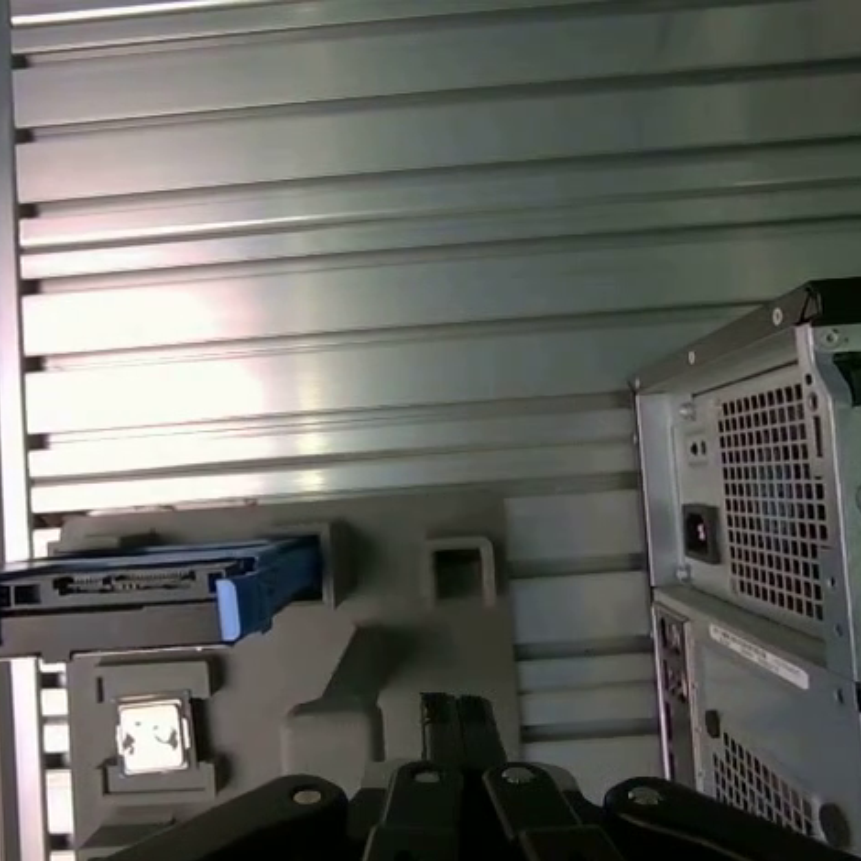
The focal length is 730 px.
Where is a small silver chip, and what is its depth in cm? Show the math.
Pixel: (154, 737)
Endpoints: (116, 739), (189, 733)
Size in the image = √((189 - 116)² + (739 - 733)²) = 73 px
True size ≈ 3.4 cm
Depth = focal length × true size / size in the image = 730 × 3.4 / 73 = 34.0 cm
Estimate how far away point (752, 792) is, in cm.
24.5
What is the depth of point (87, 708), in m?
0.347
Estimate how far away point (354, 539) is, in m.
0.351
